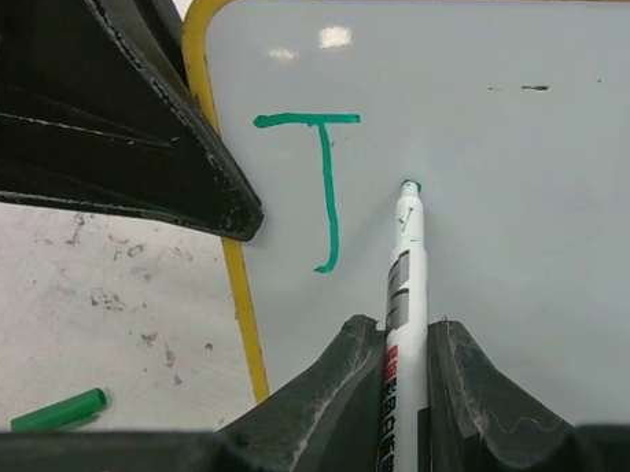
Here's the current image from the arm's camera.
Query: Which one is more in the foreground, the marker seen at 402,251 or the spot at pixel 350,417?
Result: the spot at pixel 350,417
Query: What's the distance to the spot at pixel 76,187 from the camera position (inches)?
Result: 7.0 inches
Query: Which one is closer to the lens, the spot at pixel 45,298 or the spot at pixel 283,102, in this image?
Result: the spot at pixel 283,102
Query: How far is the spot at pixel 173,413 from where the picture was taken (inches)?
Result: 12.3 inches
